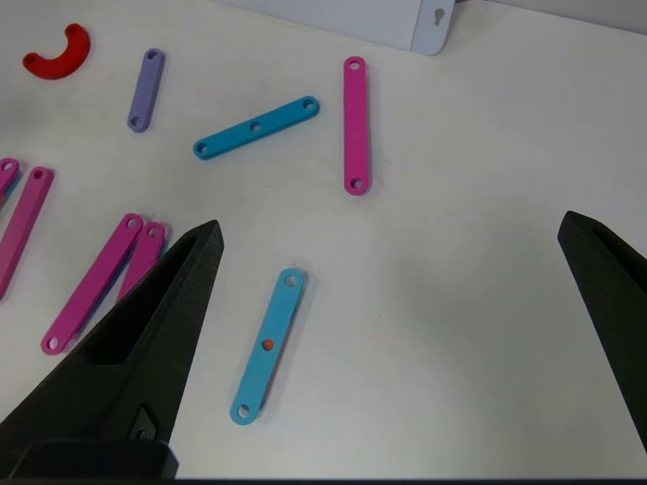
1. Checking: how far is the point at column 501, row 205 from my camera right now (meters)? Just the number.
0.341
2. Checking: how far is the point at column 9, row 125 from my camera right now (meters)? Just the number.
0.450
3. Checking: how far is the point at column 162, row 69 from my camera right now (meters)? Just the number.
0.437
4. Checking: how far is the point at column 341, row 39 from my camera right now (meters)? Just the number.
0.411
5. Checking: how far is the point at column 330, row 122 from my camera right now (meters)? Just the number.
0.389
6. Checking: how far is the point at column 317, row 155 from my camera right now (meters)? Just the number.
0.382
